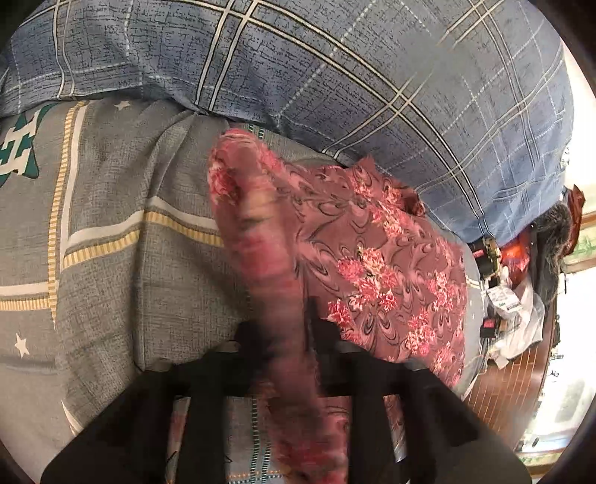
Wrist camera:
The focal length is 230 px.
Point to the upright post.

I don't see the upright post anywhere in the frame.

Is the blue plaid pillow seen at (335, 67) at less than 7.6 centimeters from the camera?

no

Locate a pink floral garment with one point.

(376, 246)

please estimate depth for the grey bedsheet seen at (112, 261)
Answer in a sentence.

Relative to the camera, the grey bedsheet seen at (112, 261) sits at a depth of 10.3 centimeters.

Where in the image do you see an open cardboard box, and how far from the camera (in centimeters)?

No open cardboard box in view, so I can't say.

